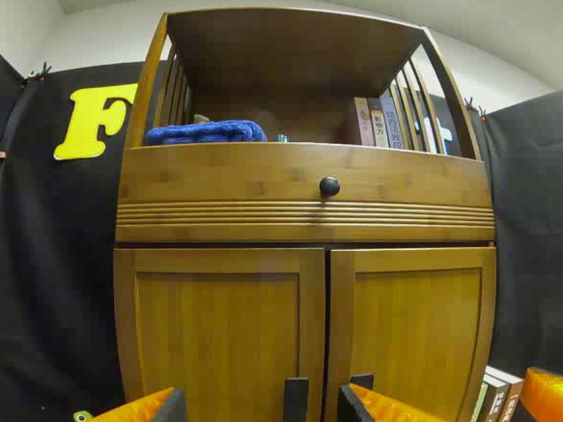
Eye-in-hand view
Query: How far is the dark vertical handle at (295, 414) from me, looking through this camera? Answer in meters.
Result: 0.308 meters
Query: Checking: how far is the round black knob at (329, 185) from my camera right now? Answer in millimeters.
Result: 386 millimeters
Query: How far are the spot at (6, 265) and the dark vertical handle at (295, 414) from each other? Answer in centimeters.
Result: 93.0 centimeters
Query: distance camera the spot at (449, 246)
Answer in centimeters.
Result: 40.7 centimeters
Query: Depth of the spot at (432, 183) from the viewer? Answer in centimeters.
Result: 41.9 centimeters
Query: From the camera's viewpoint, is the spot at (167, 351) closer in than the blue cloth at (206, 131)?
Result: yes
